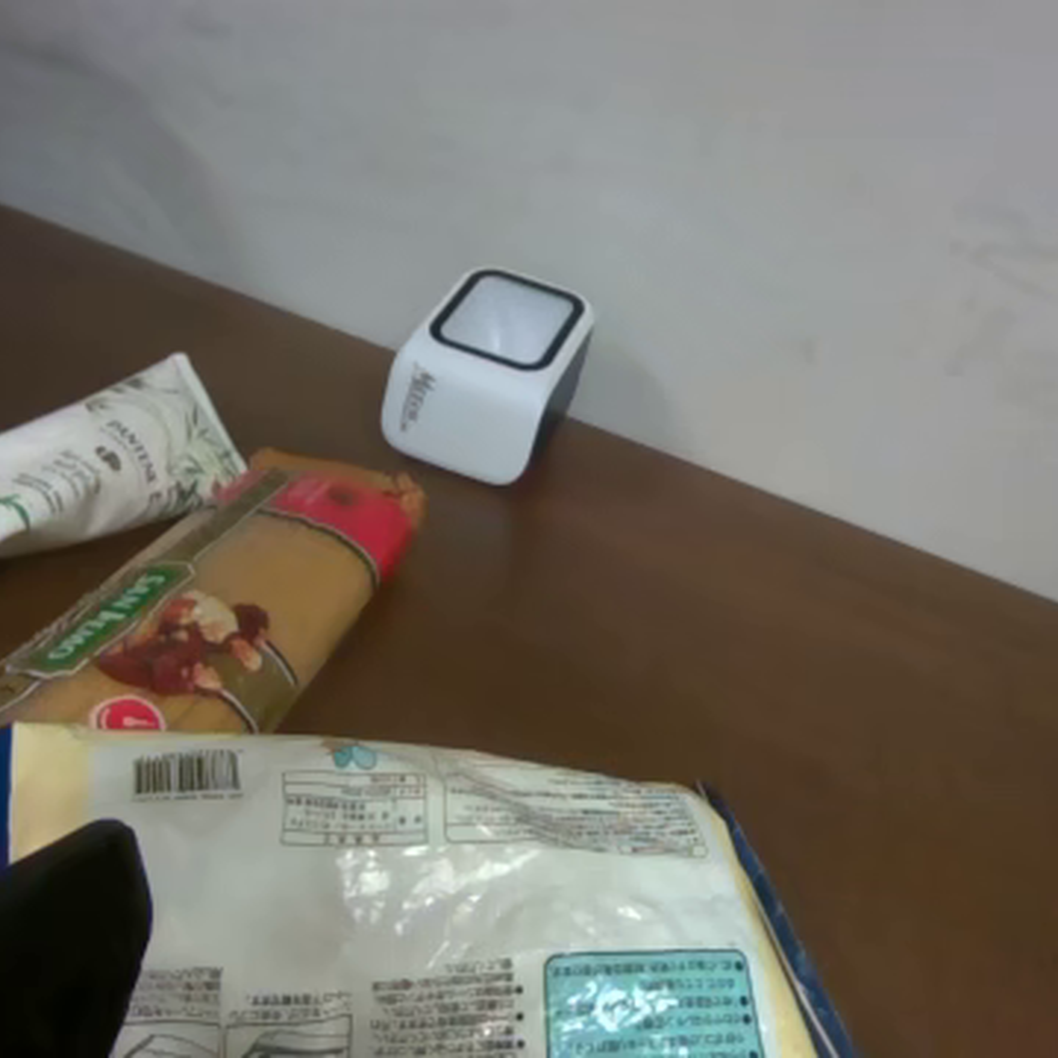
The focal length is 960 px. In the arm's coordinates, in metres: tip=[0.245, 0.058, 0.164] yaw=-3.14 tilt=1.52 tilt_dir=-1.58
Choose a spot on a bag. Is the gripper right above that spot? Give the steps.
Bag: at (442, 883)
Spot straight below the gripper: below the picture
Gap right in the picture ~ -0.013 m
Gap up in the picture ~ 0.116 m
Picture right, in the arm's axes = (cos(yaw), sin(yaw)) = (cos(-3.14), sin(-3.14)) = (-1.000, -0.002)
Picture up, in the arm's axes = (-sin(yaw), cos(yaw)) = (0.002, -1.000)
Move = gap right * picture right + gap up * picture up = -0.013 * (-1.000, -0.002) + 0.116 * (0.002, -1.000) = (0.013, -0.116) m
Target = tip + move = (0.245, 0.058) + (0.013, -0.116) = (0.258, -0.058) m
Length of the move = sqrt(0.013**2 + (-0.116)**2) = 0.117 m
Lined up (within 0.02 m)? 0.117 >= 0.02, so no
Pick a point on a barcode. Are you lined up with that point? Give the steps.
Barcode: at (186, 774)
Spot straight below the gripper: below the picture
Gap right in the picture ~ -0.084 m
Gap up in the picture ~ 0.120 m
Picture right, in the arm's axes = (cos(yaw), sin(yaw)) = (cos(-3.14), sin(-3.14)) = (-1.000, -0.002)
Picture up, in the arm's axes = (-sin(yaw), cos(yaw)) = (0.002, -1.000)
Move = gap right * picture right + gap up * picture up = -0.084 * (-1.000, -0.002) + 0.120 * (0.002, -1.000) = (0.084, -0.120) m
Target = tip + move = (0.245, 0.058) + (0.084, -0.120) = (0.329, -0.062) m
Length of the move = sqrt(0.084**2 + (-0.120)**2) = 0.146 m
Lined up (within 0.02 m)? 0.146 >= 0.02, so no
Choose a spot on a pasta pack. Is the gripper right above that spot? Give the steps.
Pasta pack: at (119, 633)
Spot straight below the gripper: below the picture
Gap right in the picture ~ -0.134 m
Gap up in the picture ~ 0.191 m
Picture right, in the arm's axes = (cos(yaw), sin(yaw)) = (cos(-3.14), sin(-3.14)) = (-1.000, -0.002)
Picture up, in the arm's axes = (-sin(yaw), cos(yaw)) = (0.002, -1.000)
Move = gap right * picture right + gap up * picture up = -0.134 * (-1.000, -0.002) + 0.191 * (0.002, -1.000) = (0.134, -0.191) m
Target = tip + move = (0.245, 0.058) + (0.134, -0.191) = (0.379, -0.133) m
Length of the move = sqrt(0.134**2 + (-0.191)**2) = 0.233 m
Lined up (within 0.02 m)? 0.233 >= 0.02, so no
